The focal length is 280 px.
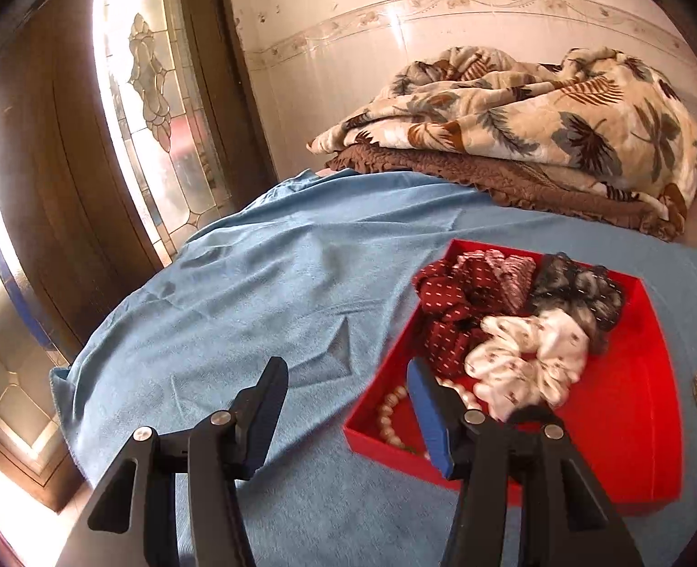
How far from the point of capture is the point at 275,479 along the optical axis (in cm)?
14.0

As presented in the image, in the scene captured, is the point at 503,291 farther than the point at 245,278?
No

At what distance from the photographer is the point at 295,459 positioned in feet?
0.503

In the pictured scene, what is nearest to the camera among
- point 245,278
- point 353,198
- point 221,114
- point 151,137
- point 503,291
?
point 503,291

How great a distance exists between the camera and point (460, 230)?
364 mm

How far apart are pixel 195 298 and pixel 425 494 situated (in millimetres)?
353

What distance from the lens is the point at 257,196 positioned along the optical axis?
104.5 cm

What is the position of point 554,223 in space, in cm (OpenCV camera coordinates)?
(33.2, -9.9, 35.4)

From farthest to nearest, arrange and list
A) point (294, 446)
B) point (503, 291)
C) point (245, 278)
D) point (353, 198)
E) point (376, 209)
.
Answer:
point (353, 198)
point (376, 209)
point (245, 278)
point (503, 291)
point (294, 446)

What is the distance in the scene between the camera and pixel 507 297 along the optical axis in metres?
0.222

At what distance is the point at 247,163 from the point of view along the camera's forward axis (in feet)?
3.196

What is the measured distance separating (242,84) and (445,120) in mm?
833

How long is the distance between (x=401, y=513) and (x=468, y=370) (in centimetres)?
10.2

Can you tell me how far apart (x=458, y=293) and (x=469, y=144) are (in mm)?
370

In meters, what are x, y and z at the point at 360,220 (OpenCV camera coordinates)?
(0.018, -0.100, 0.439)

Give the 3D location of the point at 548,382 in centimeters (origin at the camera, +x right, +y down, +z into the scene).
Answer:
(12.9, 6.3, 13.7)

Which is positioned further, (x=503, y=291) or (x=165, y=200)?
(x=165, y=200)

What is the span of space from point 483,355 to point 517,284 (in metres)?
0.097

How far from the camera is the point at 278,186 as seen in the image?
2.137 feet

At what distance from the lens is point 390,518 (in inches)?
4.55

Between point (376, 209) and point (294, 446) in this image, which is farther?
point (376, 209)

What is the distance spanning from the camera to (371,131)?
577mm

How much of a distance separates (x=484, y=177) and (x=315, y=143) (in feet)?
1.742
